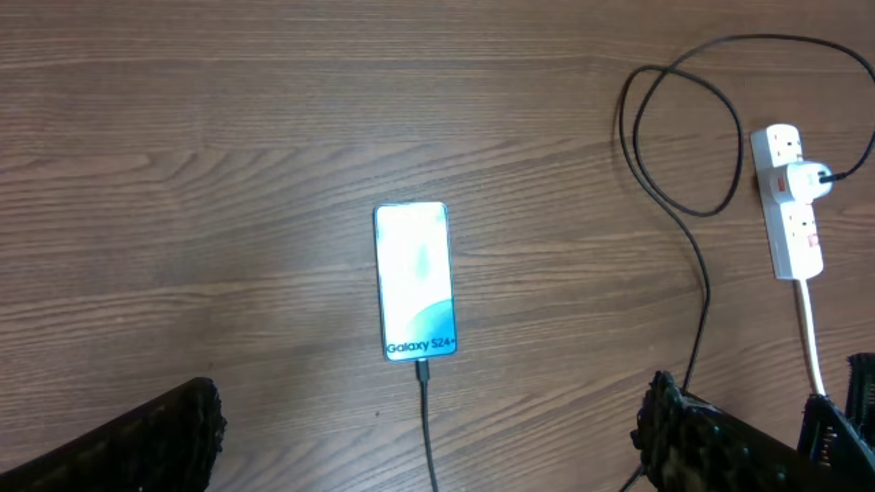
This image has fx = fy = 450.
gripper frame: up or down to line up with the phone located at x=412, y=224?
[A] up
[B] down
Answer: B
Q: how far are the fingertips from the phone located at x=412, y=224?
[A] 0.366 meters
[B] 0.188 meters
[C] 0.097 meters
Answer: A
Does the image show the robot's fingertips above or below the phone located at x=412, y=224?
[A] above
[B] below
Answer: B
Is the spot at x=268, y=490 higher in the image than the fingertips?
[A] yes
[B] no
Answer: B
